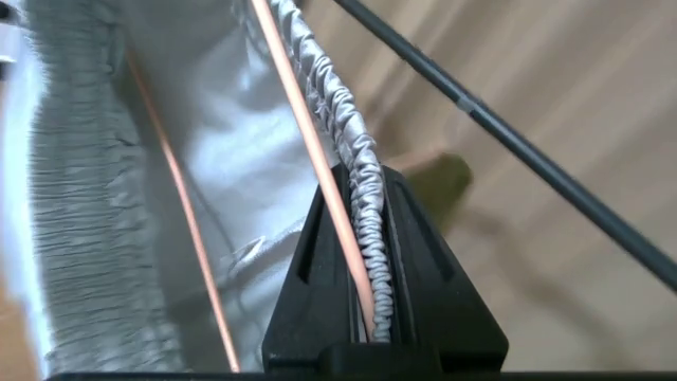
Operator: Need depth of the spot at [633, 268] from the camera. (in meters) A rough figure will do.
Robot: 0.52 metres
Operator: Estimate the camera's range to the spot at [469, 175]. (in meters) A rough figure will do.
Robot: 0.63 metres
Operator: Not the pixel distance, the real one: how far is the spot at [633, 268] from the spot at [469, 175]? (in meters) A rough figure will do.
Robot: 0.28 metres
